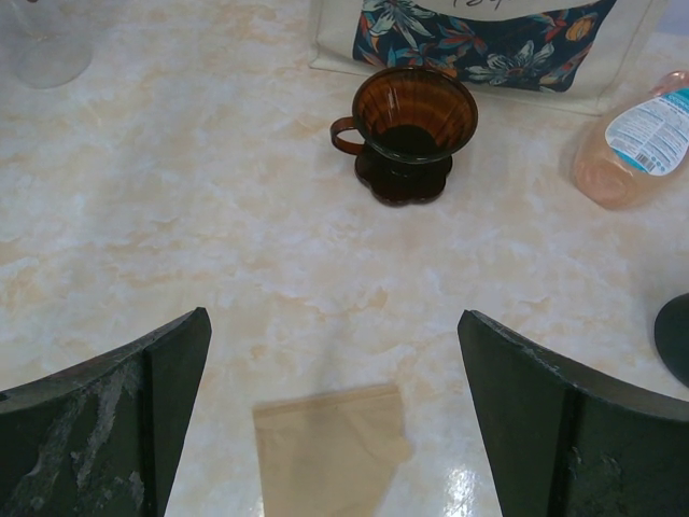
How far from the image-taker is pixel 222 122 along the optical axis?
45.4 centimetres

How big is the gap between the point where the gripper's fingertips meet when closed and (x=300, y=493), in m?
0.218

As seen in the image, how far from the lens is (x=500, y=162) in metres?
0.434

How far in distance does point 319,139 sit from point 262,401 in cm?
26.7

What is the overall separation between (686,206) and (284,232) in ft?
1.299

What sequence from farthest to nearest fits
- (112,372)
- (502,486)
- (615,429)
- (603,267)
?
(603,267)
(502,486)
(112,372)
(615,429)

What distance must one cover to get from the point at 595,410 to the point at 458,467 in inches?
10.96

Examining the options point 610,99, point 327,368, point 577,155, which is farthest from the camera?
point 610,99

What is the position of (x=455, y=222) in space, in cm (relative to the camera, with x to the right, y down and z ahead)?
(10.7, -3.8, 40.3)

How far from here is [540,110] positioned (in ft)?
1.522

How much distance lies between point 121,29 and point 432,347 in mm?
528

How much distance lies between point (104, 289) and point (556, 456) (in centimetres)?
38.7

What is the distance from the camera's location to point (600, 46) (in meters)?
0.385

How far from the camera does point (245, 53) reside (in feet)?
1.638

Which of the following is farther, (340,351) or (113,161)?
(113,161)

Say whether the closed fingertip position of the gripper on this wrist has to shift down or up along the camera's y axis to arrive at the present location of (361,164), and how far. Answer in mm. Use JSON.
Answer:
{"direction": "up", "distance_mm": 116}

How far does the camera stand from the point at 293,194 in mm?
416

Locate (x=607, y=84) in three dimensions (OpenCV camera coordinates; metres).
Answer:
(0.275, -0.185, 0.435)

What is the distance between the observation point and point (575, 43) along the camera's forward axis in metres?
0.367

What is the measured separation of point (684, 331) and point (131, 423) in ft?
1.300

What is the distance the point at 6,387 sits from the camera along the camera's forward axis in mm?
337

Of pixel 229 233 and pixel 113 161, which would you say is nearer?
pixel 229 233

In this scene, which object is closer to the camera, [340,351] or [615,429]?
[615,429]

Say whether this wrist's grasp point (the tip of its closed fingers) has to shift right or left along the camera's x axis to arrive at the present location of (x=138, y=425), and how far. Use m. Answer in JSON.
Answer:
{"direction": "left", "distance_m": 0.044}

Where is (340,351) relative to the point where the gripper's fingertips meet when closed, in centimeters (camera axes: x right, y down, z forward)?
(0.1, 5.4, 20.2)

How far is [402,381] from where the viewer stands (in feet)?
1.119

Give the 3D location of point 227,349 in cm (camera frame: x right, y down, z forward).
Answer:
(-9.7, 7.3, 35.1)
